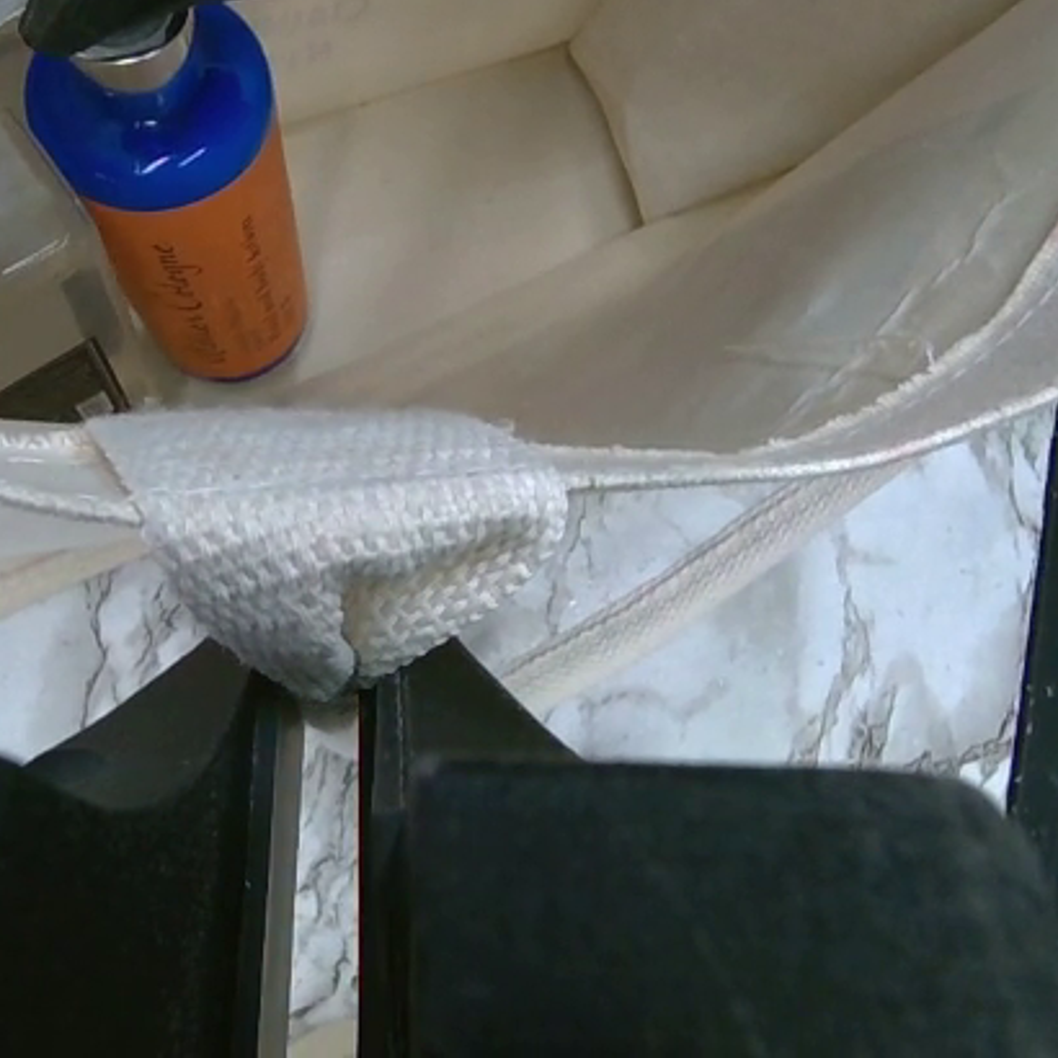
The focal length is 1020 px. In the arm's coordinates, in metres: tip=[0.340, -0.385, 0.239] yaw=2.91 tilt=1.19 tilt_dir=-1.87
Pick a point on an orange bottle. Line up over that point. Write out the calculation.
Orange bottle: pixel (158, 122)
Spot straight below the gripper: (344, 577)
Error right in the image ≈ -0.036 m
Error up in the image ≈ 0.105 m
Image right, in the arm's axes = (cos(yaw), sin(yaw)) = (cos(2.91), sin(2.91)) = (-0.973, 0.230)
Image up, in the arm's axes = (-sin(yaw), cos(yaw)) = (-0.230, -0.973)
Move = error right · image right + error up · image up = -0.036 · (-0.973, 0.230) + 0.105 · (-0.230, -0.973) = (0.011, -0.110) m
Target = tip + move = (0.340, -0.385) + (0.011, -0.110) = (0.351, -0.495) m
Distance to move = √(0.011² + (-0.110)²) = 0.111 m
Lined up before moving (within 0.02 m)? 0.111 ≥ 0.02, so no
